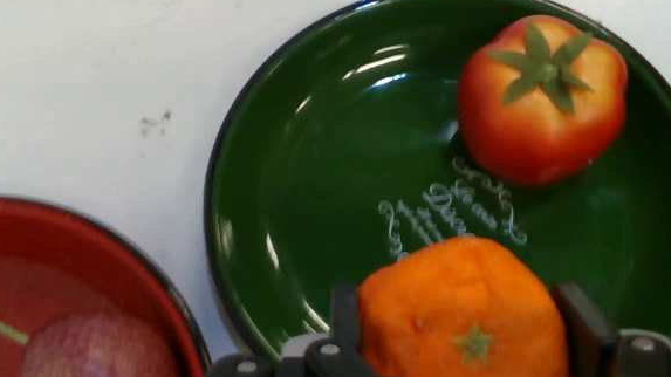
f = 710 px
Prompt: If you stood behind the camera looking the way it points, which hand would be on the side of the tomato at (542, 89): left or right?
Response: right

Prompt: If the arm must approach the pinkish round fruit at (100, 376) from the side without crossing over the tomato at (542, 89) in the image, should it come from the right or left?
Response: left

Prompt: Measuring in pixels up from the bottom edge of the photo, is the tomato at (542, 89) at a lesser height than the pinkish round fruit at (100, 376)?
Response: no

